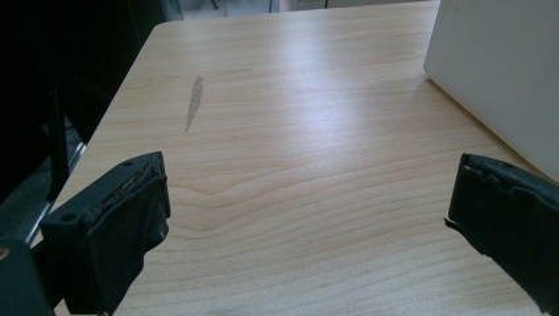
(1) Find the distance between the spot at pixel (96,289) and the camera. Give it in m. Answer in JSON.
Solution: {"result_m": 0.061}
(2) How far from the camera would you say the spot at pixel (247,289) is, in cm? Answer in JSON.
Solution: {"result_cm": 12.3}
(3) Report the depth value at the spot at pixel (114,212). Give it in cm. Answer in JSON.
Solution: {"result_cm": 6.6}
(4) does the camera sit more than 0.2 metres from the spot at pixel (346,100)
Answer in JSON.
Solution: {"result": true}
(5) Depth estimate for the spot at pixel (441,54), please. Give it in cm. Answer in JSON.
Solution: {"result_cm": 23.6}
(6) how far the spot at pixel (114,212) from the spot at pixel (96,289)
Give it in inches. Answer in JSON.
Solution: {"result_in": 0.6}
